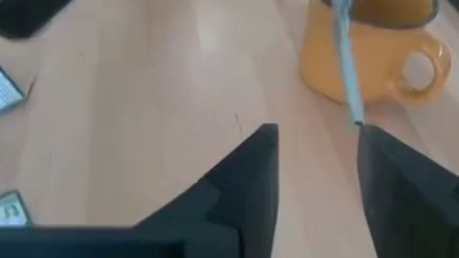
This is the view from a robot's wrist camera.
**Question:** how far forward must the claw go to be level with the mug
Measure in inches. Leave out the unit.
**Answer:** 10.7

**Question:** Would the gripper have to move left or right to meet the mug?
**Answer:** right

